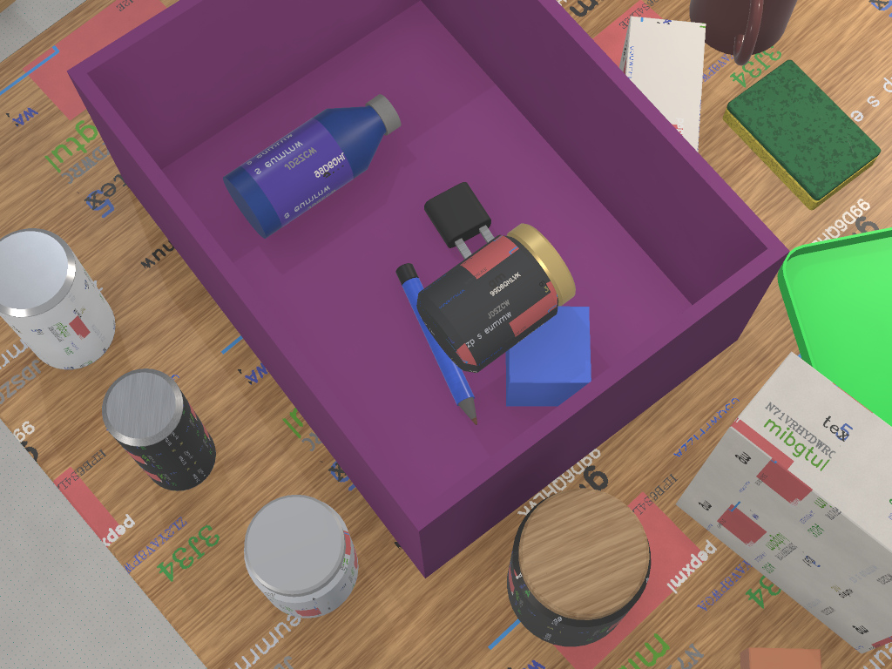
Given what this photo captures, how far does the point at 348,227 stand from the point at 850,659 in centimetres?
49.2

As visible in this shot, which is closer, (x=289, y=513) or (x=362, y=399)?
(x=289, y=513)

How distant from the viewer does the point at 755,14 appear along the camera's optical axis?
1.010m

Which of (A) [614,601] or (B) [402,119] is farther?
(B) [402,119]

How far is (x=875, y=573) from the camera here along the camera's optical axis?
79.6cm

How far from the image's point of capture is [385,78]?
1.095 meters

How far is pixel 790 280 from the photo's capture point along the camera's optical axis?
3.382 feet

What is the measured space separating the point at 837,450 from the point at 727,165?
0.358 metres

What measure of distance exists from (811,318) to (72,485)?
57.1 cm

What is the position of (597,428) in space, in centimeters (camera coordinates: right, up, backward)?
(10.5, -6.5, -92.0)

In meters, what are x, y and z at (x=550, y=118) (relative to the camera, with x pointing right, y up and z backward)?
(0.082, 0.169, -1.035)

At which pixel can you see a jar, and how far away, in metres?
[496, 297], 0.893 metres

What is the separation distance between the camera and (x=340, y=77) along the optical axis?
1095 mm

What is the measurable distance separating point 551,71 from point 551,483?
0.304 meters

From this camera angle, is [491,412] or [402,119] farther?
[402,119]

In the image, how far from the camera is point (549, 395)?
0.970m

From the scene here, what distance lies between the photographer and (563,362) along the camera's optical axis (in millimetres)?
948

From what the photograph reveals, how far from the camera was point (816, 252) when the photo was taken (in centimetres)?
103.9
